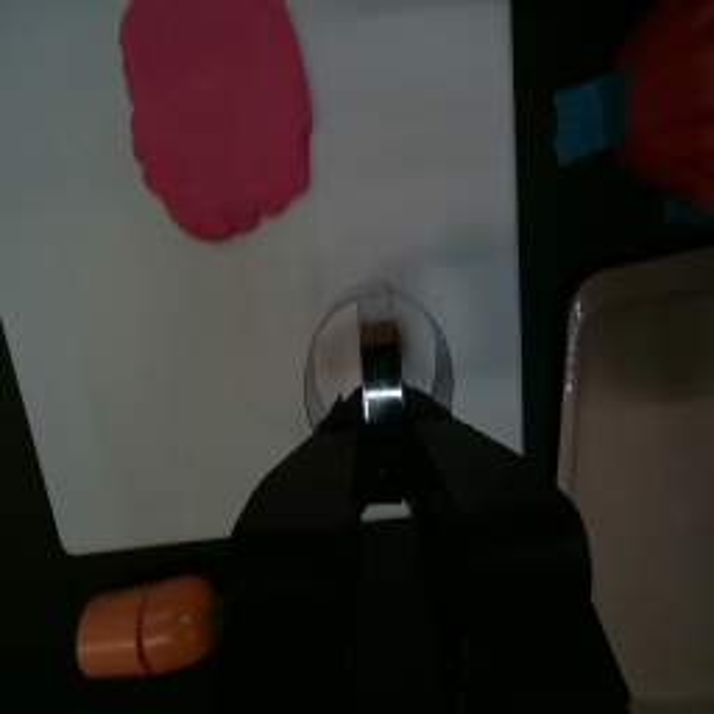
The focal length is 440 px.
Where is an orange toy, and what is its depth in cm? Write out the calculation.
Position in the image: (146, 626)
Edge pixels: (77, 644), (213, 616)
Apparent size = √((213 − 77)² + (644 − 616)²) = 139 px
Physical size ≈ 7.8 cm
Depth = focal length × physical size / apparent size = 440 × 7.8 / 139 = 24.7 cm
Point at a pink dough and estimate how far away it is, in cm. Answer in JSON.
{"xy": [218, 118], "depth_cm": 20.3}
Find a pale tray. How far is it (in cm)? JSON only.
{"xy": [656, 391], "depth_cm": 22.6}
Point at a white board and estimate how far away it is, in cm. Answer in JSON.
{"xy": [422, 168], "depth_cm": 20.5}
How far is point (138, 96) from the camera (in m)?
0.203
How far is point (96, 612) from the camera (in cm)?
24.8
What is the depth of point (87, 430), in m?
0.244
